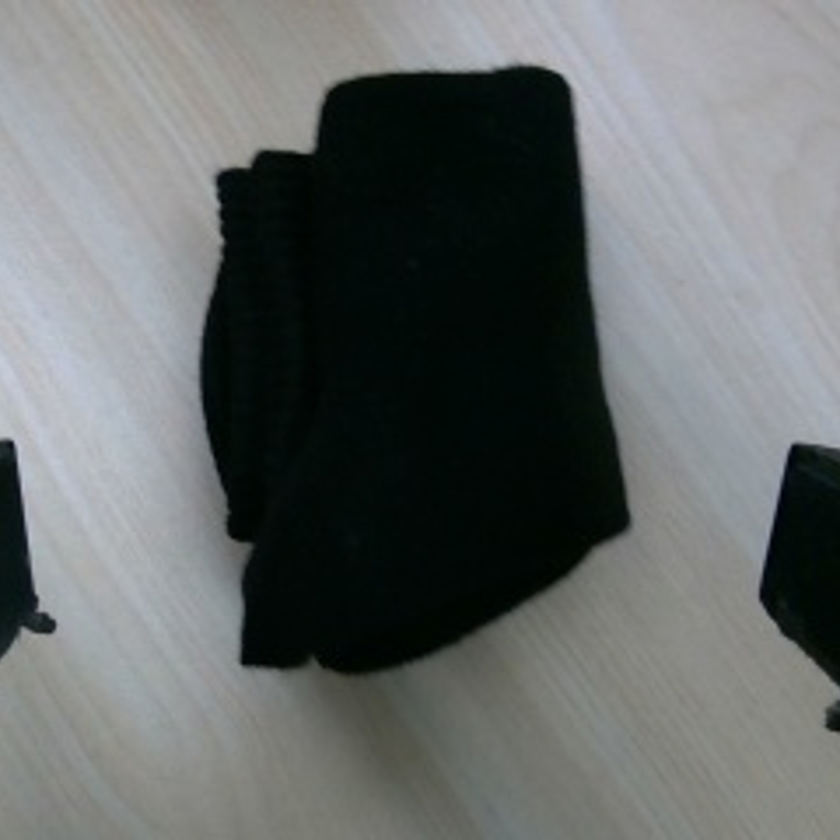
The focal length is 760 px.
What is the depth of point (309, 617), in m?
0.120
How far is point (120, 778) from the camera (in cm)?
16.3
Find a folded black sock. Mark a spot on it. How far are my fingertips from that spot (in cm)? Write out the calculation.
Where the fingertips would meet: at (387, 463), depth ≈ 11.2 cm
Folded black sock: at (428, 369), depth ≈ 12.1 cm
Ahead = object depth - fingertip depth = 12.1 - 11.2 = 0.9 cm
Right of the fingertips ≈ 0.7 cm
Down from the fingertips ≈ -1.4 cm
Straight-line distance = sqrt(ahead^2 + right^2 + down^2) = sqrt(0.9^2 + 0.7^2 + (-1.4)^2) = 1.8 cm
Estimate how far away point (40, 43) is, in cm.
17.2
